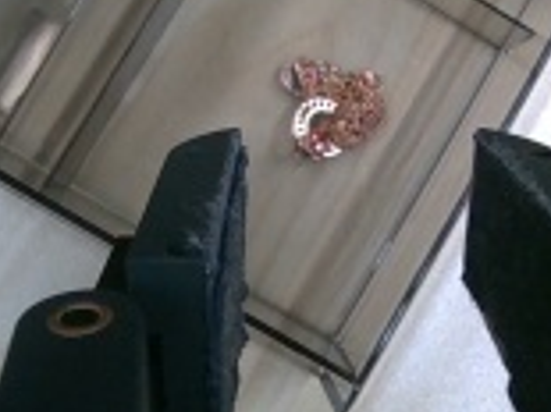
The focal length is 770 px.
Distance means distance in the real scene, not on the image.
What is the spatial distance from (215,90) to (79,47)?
3.0 cm

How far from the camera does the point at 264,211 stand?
0.162m

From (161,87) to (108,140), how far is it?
0.016m

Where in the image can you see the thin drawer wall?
(428, 250)

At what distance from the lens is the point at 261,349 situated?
163mm

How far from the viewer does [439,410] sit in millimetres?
164

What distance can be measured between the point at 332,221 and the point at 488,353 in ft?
0.141

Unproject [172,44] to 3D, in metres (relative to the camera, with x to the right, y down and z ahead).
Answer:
(-0.022, -0.034, 0.161)

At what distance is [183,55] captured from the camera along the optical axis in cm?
16.1

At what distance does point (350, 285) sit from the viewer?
0.163 metres

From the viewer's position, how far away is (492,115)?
6.41 inches

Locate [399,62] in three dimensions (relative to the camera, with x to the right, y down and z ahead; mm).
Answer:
(27, -31, 162)

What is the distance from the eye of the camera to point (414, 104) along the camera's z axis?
16.2cm

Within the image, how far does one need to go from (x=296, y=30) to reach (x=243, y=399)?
78 mm

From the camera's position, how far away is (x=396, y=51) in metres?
0.162

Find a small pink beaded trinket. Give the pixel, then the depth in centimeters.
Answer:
[332, 104], 15.9 centimeters
